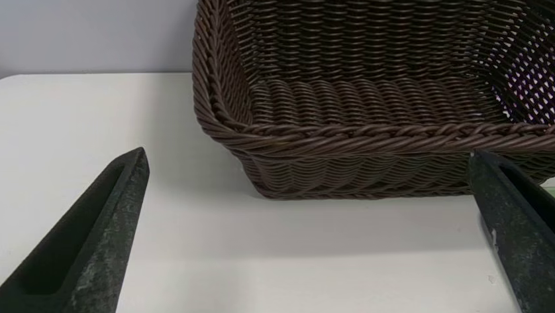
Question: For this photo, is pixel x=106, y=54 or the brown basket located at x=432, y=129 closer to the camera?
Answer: the brown basket located at x=432, y=129

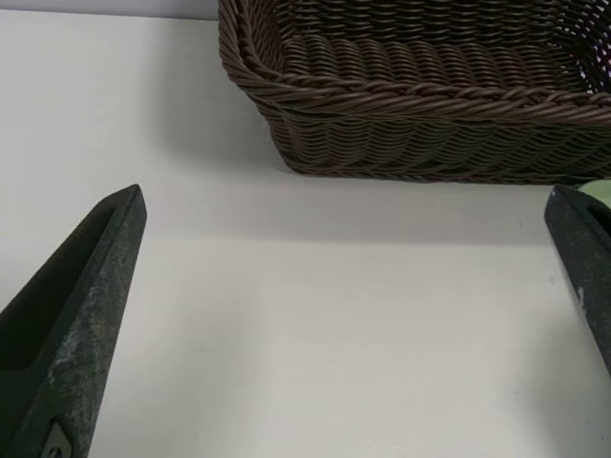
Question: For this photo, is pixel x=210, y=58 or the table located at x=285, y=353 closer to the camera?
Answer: the table located at x=285, y=353

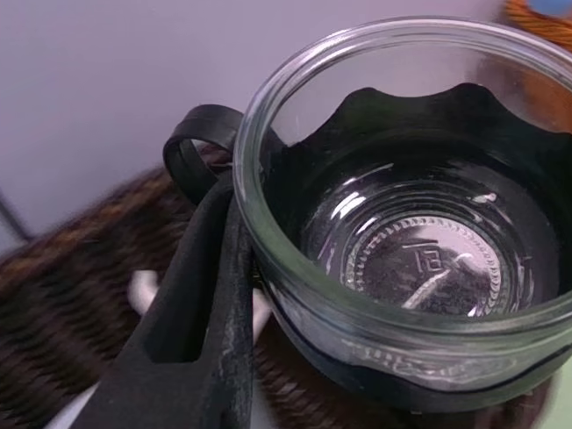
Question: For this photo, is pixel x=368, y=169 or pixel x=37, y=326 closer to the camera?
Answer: pixel x=368, y=169

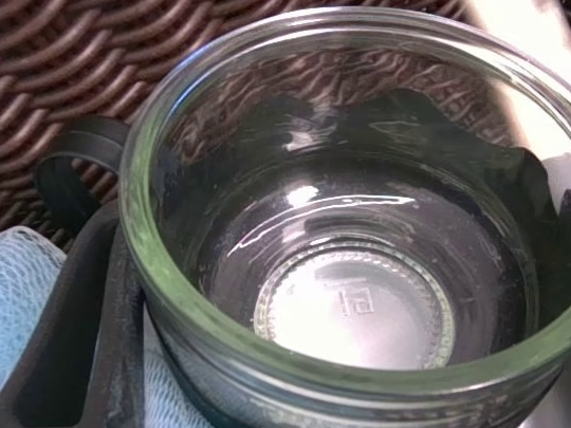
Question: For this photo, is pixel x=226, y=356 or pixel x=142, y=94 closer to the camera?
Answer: pixel x=226, y=356

